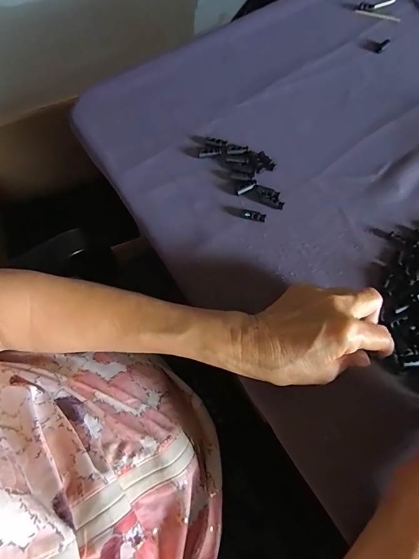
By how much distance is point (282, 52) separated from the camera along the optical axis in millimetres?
441

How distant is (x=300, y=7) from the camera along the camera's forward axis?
18.45 inches

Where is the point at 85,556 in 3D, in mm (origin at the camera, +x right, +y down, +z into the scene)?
(-74, 166, 212)

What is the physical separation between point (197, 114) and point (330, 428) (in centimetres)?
35.6

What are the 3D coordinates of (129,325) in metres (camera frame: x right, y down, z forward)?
(-0.061, 0.035, 0.272)

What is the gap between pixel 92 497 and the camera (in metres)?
0.22

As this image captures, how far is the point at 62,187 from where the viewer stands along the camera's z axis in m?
0.88

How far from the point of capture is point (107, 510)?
22.1cm

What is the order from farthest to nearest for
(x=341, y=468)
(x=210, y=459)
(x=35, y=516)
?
(x=210, y=459) > (x=341, y=468) > (x=35, y=516)

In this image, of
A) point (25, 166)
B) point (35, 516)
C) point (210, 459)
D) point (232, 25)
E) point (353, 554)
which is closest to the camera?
point (35, 516)

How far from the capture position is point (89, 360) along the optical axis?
32.3 cm

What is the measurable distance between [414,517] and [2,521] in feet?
0.79

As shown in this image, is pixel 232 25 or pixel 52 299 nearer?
pixel 52 299

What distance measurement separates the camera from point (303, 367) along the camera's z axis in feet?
0.84

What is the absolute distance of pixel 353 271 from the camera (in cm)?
33.9

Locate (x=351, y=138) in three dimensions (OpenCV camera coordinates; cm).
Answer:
(15.9, -15.7, 39.7)

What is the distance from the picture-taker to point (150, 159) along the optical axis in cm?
38.4

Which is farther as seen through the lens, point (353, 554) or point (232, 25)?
point (232, 25)

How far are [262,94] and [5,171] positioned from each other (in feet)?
2.12

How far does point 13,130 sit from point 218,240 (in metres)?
0.62

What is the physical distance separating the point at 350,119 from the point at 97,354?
376mm

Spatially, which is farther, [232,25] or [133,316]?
[232,25]

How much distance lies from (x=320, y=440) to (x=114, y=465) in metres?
0.18
